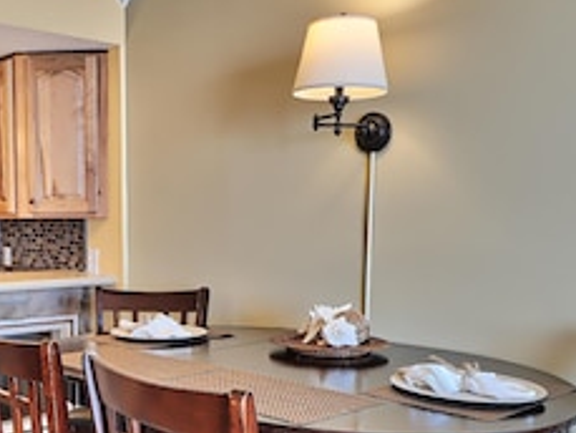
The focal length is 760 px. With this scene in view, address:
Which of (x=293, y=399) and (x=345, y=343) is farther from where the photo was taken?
(x=345, y=343)

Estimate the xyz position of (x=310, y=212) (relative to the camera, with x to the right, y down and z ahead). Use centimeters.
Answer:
(6, -1, 277)

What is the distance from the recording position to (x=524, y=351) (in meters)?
2.26

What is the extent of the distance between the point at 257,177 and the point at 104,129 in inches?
39.2

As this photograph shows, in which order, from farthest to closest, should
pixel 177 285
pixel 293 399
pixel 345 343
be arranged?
pixel 177 285, pixel 345 343, pixel 293 399

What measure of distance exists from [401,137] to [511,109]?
34cm

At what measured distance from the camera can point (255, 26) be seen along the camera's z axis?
9.75ft

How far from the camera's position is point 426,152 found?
2477mm

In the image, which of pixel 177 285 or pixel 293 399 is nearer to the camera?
pixel 293 399

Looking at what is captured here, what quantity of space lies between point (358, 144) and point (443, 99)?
304 mm

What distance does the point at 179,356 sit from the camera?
6.67 ft

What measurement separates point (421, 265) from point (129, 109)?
1630 millimetres

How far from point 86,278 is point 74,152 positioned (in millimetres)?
601

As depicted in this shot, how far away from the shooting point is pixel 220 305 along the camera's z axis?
3.07m

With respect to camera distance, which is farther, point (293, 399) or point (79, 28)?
point (79, 28)

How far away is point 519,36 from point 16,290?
212 cm

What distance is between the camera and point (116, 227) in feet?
11.5

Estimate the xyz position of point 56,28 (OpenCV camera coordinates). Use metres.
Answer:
(-0.98, -0.79, 3.20)

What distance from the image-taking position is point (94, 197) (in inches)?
139

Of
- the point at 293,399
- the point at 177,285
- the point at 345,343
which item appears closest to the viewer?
the point at 293,399

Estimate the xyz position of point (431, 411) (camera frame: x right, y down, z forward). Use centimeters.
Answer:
(27, 39, 155)

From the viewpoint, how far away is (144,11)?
340 cm

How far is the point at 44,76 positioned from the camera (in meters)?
3.53
